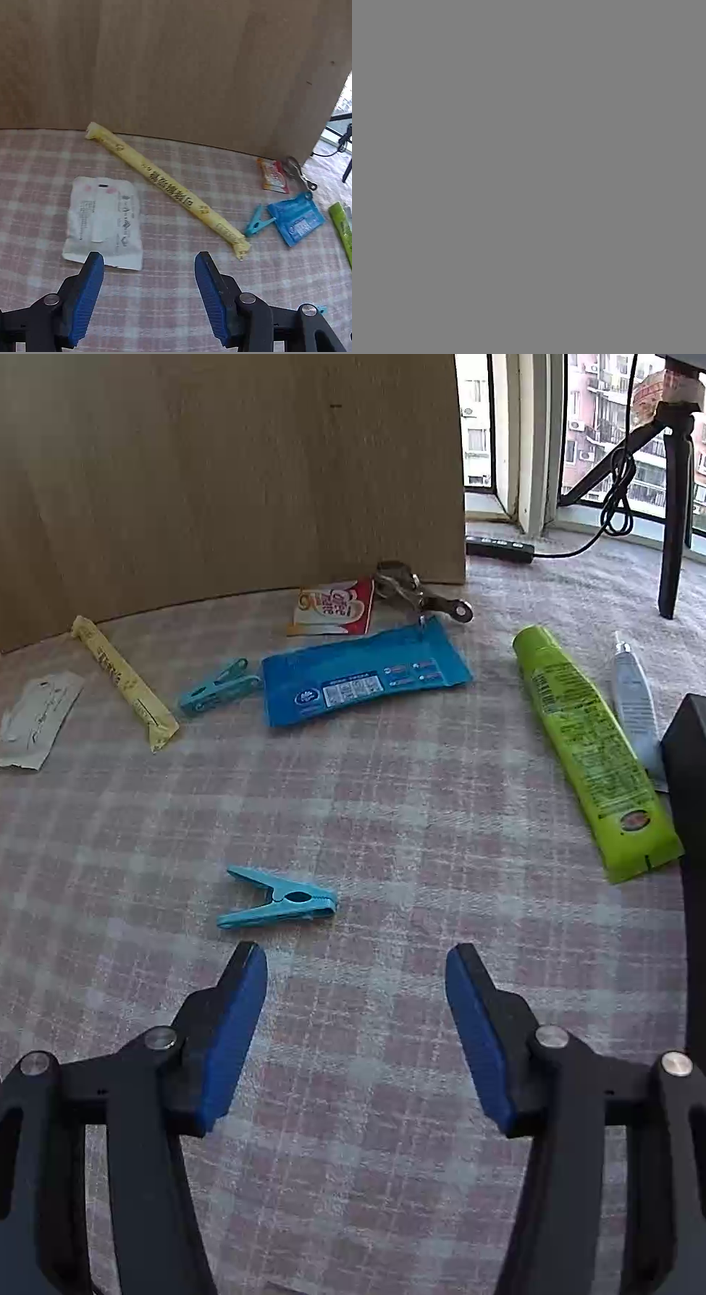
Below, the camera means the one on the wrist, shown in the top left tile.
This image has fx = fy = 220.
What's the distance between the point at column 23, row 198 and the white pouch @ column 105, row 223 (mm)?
Close to 95 mm.

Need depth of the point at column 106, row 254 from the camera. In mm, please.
I'd say 177 mm.

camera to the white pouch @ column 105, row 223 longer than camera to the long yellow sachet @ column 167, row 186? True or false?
false

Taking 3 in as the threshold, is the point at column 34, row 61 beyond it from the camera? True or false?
true

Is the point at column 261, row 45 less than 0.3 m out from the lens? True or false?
true

